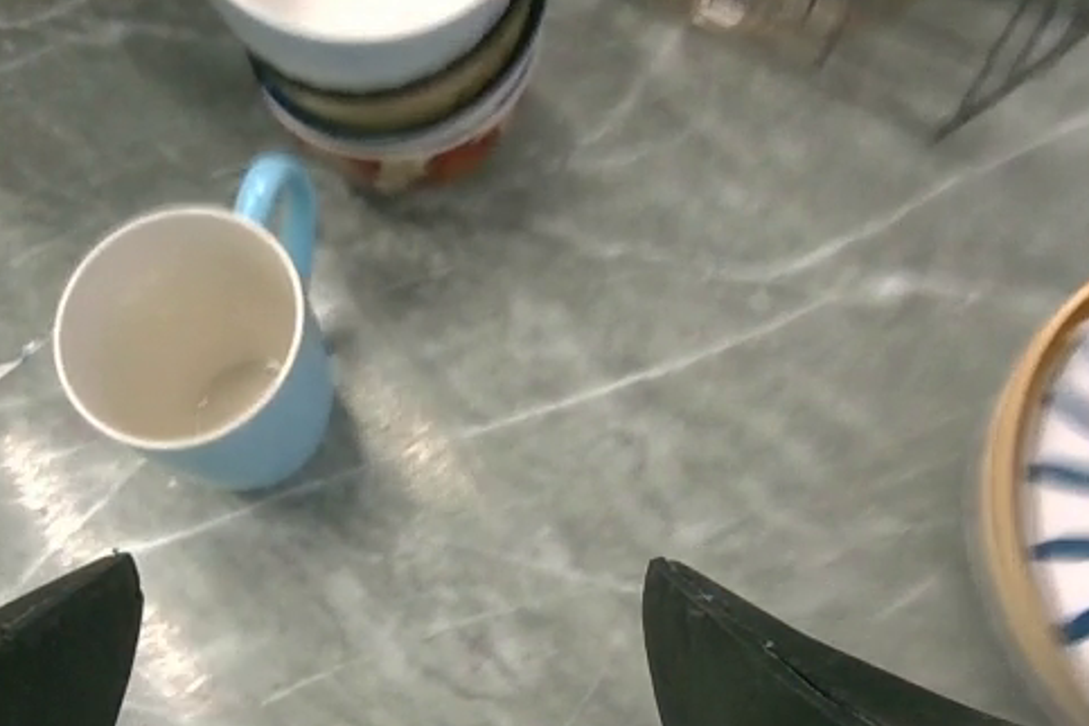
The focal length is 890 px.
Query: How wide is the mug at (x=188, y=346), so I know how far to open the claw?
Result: Maybe 8.4 cm.
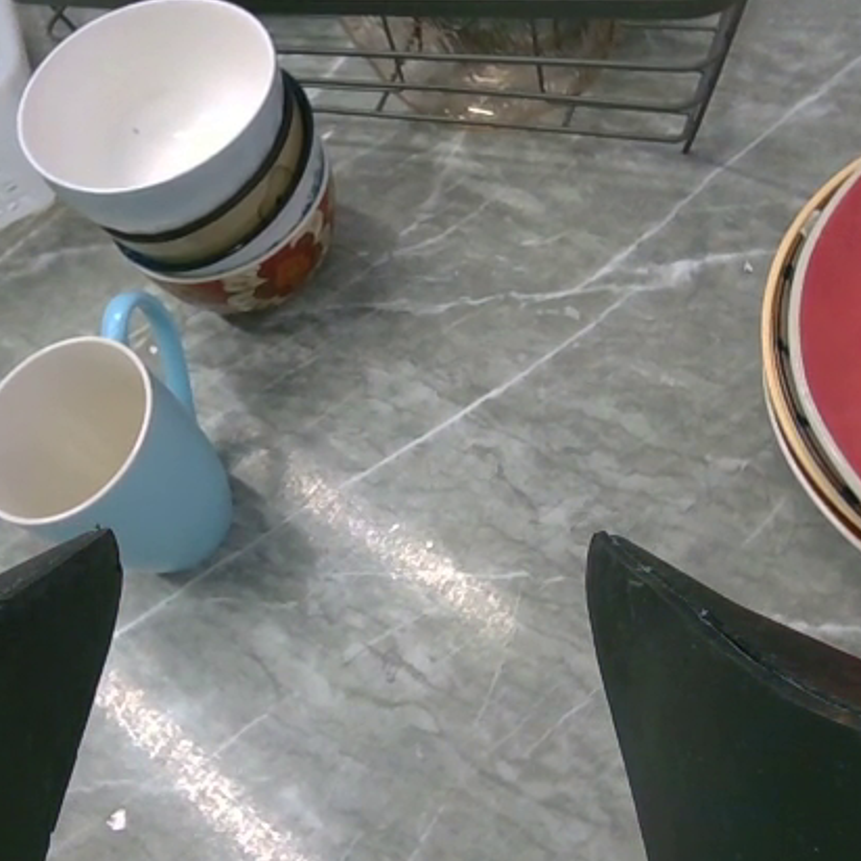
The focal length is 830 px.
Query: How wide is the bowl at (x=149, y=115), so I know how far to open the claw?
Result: Maybe 11.8 cm.
